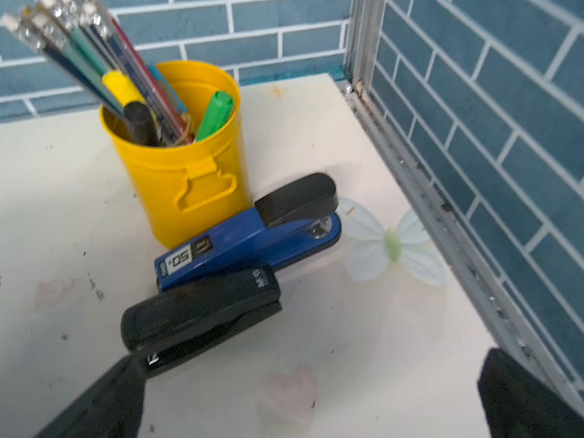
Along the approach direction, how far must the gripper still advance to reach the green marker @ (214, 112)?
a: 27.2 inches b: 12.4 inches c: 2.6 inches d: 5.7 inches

d

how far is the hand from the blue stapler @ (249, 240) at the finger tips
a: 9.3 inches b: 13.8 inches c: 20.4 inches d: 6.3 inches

d

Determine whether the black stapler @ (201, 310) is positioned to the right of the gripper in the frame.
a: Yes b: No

b

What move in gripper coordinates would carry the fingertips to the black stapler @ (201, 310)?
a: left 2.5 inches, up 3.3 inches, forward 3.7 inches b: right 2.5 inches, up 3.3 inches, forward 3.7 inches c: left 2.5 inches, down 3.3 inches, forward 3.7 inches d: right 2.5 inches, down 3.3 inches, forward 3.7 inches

c

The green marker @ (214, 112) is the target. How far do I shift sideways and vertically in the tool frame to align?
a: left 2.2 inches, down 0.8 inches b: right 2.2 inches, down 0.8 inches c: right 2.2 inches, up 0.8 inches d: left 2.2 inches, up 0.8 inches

d

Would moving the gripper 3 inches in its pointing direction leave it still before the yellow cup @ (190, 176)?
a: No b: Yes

b

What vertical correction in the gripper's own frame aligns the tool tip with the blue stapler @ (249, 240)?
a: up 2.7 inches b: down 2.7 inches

b

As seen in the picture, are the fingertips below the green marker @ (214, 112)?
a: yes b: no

a

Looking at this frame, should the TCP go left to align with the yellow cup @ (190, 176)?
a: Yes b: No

a

